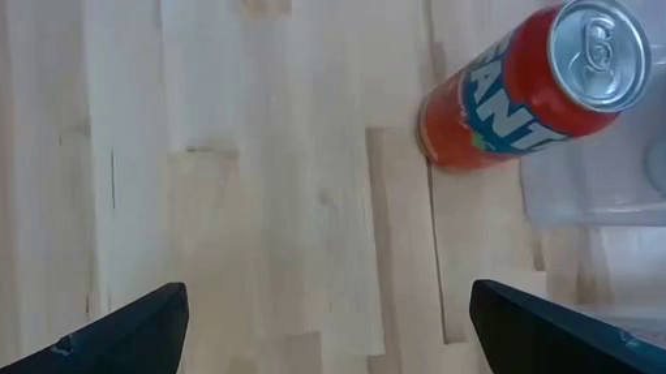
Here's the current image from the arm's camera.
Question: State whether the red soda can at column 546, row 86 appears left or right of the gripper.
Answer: Compared with the jaws, the red soda can at column 546, row 86 is off to the right.

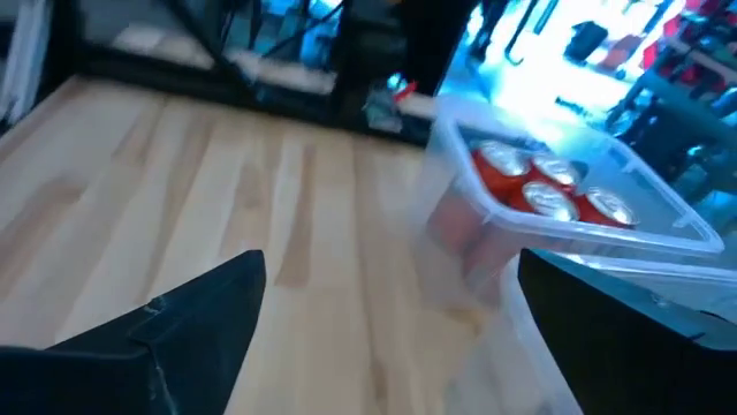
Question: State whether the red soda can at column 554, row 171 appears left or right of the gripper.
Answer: Compared with the jaws, the red soda can at column 554, row 171 is off to the right.

